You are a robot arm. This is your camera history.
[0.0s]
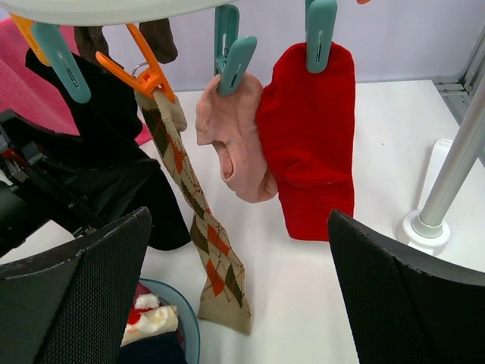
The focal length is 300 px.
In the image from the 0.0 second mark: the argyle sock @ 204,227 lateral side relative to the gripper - left
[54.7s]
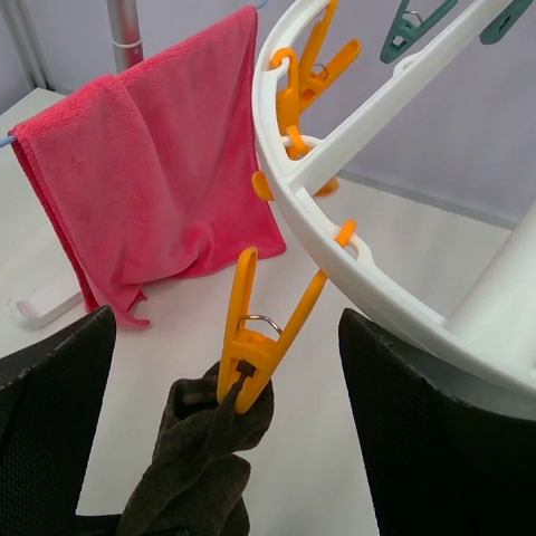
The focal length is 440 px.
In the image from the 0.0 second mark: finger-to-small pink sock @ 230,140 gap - 95 mm
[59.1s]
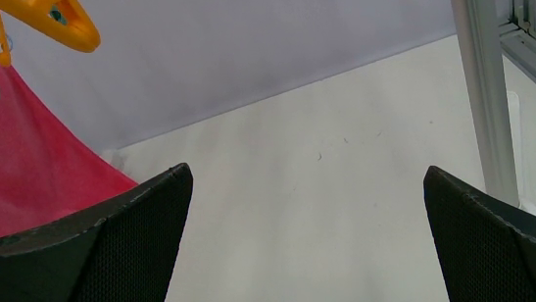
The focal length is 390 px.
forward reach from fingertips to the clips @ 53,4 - 55 mm
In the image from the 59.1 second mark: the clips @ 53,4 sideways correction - 103 mm left
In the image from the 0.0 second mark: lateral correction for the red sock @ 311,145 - 61 mm right
